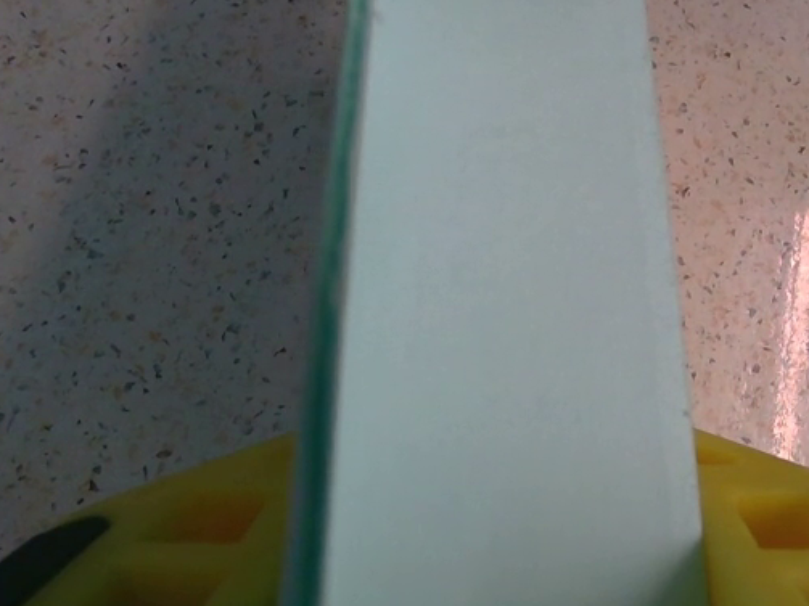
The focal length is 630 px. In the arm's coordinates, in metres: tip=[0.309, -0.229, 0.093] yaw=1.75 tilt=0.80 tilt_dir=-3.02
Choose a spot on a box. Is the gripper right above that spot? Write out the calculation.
Box: at (501, 164)
Where the gripper would land: (500, 457)
Error right in the image ~ -0.002 m
Error up in the image ~ 0.031 m
Image right, in the arm's axes = (cos(yaw), sin(yaw)) = (cos(1.75), sin(1.75)) = (-0.178, 0.984)
Image up, in the arm's axes = (-sin(yaw), cos(yaw)) = (-0.984, -0.178)
Move = error right * image right + error up * image up = -0.002 * (-0.178, 0.984) + 0.031 * (-0.984, -0.178) = (-0.030, -0.007) m
Goal = tip + move = (0.309, -0.229) + (-0.030, -0.007) = (0.279, -0.236) m
Distance to move = sqrt((-0.030)**2 + (-0.007)**2) = 0.031 m
Lined up (within 0.02 m)? 0.031 >= 0.02, so no
